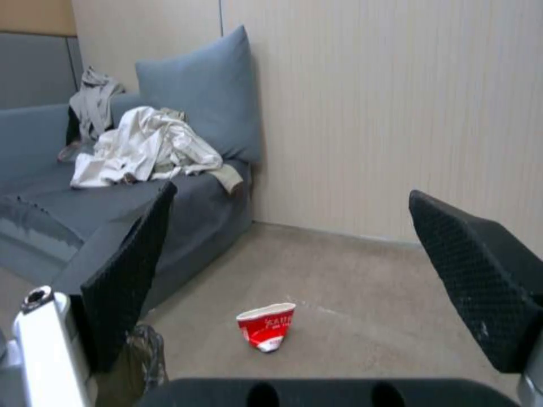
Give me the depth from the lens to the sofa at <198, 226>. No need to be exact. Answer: Approx. 101 cm
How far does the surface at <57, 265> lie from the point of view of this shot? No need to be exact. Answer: Approx. 92 cm
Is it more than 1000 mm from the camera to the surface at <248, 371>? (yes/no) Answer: No
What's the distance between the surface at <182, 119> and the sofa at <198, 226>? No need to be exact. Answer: Approx. 40 cm
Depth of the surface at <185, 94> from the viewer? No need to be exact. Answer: Approx. 122 cm
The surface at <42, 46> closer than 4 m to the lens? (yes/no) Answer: Yes
